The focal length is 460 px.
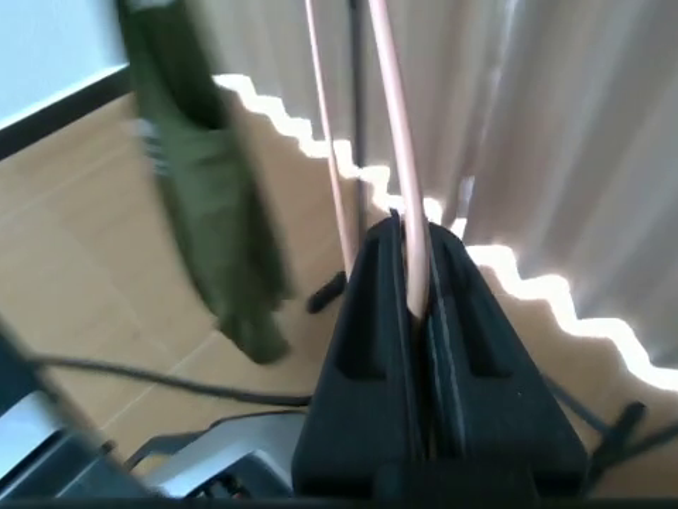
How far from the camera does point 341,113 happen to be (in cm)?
122.1

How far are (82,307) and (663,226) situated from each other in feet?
4.664

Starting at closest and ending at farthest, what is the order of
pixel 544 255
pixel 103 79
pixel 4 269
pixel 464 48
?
1. pixel 464 48
2. pixel 544 255
3. pixel 4 269
4. pixel 103 79

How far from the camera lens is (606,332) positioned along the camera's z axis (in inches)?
42.44

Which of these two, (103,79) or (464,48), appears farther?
(103,79)

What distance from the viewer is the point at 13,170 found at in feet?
5.383

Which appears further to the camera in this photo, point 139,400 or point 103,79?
point 103,79

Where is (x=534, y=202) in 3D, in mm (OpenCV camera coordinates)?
(434, -114, 988)

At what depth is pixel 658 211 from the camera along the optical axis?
2.593 feet

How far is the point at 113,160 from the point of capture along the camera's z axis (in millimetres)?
1600

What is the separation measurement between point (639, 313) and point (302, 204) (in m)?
0.940

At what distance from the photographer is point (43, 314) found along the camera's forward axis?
52.49 inches

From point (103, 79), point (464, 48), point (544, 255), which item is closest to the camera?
point (464, 48)

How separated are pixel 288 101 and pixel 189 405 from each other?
0.873 metres

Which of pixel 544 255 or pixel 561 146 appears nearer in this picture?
pixel 561 146

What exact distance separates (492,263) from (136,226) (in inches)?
41.47

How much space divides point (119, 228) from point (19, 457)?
1142 millimetres

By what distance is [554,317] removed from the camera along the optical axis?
1122 mm

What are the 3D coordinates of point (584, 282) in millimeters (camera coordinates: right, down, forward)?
(591, 67, 1065)

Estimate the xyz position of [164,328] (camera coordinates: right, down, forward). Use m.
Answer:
(-0.459, 0.197, 1.260)

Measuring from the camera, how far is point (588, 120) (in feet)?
2.491

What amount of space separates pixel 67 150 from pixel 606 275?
1.722 meters

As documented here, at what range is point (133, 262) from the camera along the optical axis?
4.529 feet
